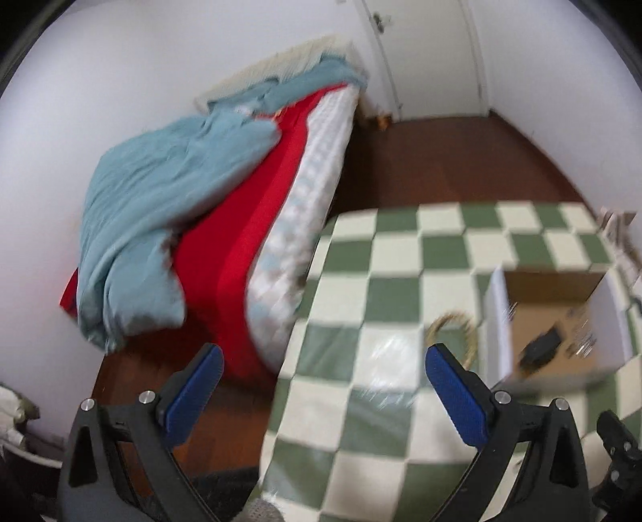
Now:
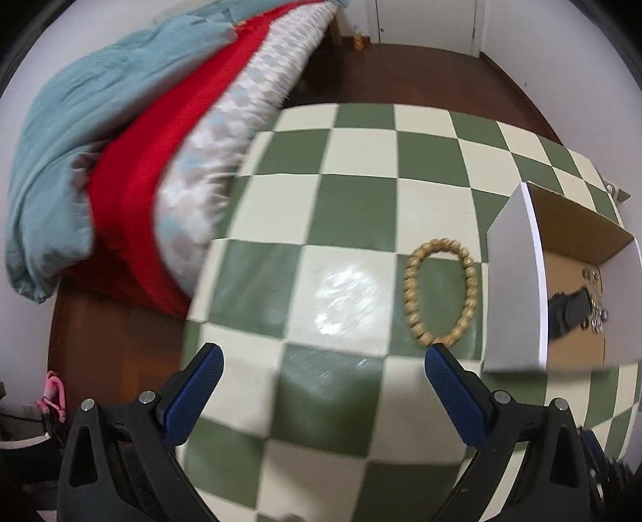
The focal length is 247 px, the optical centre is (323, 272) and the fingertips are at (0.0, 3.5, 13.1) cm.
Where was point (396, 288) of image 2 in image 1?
[422, 347]
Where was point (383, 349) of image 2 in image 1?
[414, 388]
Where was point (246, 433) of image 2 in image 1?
[321, 449]
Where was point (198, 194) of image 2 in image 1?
[279, 287]
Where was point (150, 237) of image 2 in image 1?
[242, 317]
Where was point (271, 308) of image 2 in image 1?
[341, 367]
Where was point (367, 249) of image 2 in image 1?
[403, 323]
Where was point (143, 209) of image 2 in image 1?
[237, 295]
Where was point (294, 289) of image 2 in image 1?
[356, 354]
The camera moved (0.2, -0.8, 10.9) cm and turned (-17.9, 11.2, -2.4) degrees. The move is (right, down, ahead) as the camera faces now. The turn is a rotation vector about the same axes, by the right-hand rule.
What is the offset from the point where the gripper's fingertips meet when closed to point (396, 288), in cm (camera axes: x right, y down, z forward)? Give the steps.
In image 1: (422, 347)
Lens distortion: too large to triangulate
Depth by eye ≈ 18.1 cm
Right of the camera ≈ 5.5 cm
Down from the camera ≈ 1.2 cm
From the fingertips = (right, down, depth) - fingertips = (5.5, 1.2, 18.1) - (0.0, 3.5, 13.1) = (5.5, -2.3, 5.0) cm
Is that point where the fingertips would close? no
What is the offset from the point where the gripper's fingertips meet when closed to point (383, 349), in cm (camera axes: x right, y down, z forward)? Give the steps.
In image 1: (414, 388)
Lens distortion: too large to triangulate
Depth by eye ≈ 16.7 cm
Right of the camera ≈ 4.3 cm
Down from the camera ≈ 5.5 cm
From the fingertips = (right, down, depth) - fingertips = (4.3, 5.5, 16.7) - (0.0, 3.5, 13.1) = (4.3, 2.0, 3.6) cm
Is that point where the fingertips would close? no
